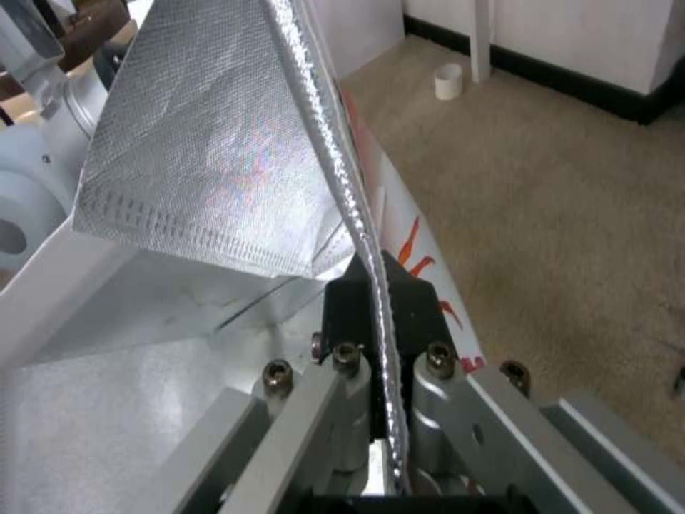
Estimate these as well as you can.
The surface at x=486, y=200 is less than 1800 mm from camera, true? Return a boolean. True
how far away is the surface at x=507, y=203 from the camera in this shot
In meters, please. 0.754 m.
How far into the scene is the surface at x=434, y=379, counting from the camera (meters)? 0.088 m.
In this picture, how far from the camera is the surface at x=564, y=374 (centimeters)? 52.0 cm.
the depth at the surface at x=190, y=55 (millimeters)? 121 mm.
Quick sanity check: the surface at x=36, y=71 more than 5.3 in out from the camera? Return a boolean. True
